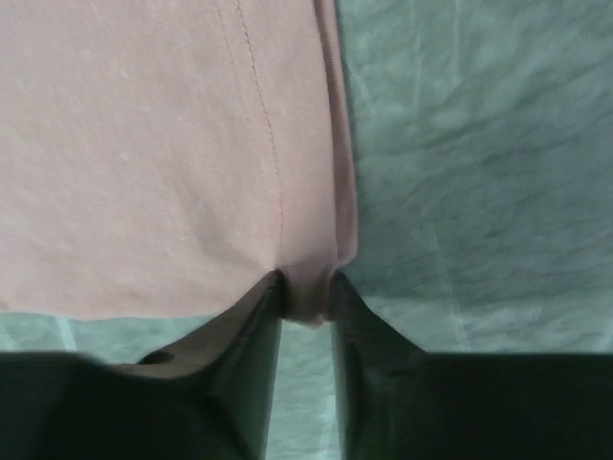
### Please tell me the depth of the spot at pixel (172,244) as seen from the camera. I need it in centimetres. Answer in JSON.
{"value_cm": 15.7}

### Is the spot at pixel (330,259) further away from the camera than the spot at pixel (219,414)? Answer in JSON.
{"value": true}

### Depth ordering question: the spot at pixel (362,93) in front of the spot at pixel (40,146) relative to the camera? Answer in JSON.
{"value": true}

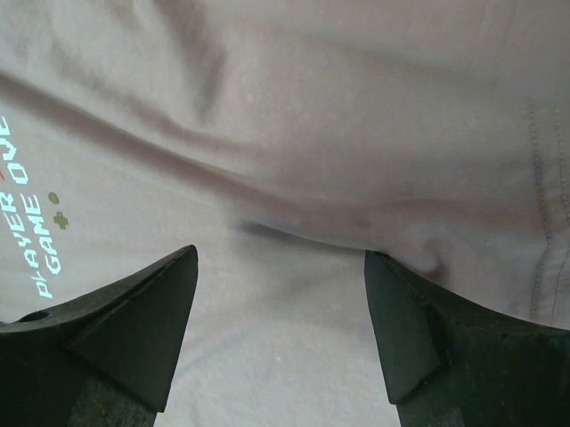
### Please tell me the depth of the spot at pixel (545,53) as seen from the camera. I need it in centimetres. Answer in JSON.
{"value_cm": 10.4}

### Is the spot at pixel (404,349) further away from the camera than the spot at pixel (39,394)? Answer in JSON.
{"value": true}

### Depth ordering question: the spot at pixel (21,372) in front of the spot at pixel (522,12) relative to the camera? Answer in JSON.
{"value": true}

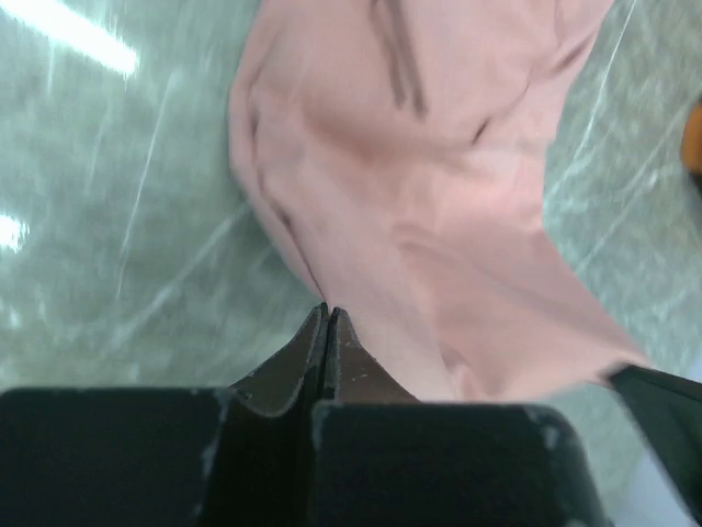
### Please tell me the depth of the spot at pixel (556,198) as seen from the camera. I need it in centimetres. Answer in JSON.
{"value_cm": 38.7}

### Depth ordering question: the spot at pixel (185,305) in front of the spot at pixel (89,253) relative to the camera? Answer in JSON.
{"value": false}

